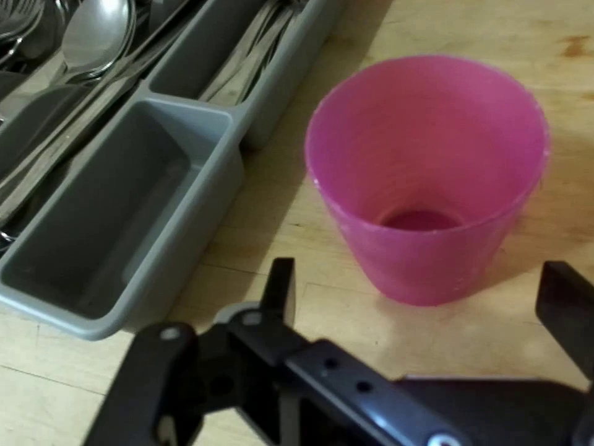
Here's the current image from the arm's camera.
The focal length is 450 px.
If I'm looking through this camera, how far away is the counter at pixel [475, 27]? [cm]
28.9
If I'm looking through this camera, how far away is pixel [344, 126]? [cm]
17.0
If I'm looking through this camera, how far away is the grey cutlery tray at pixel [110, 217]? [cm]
24.6
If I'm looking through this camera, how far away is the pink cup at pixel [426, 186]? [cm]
21.2
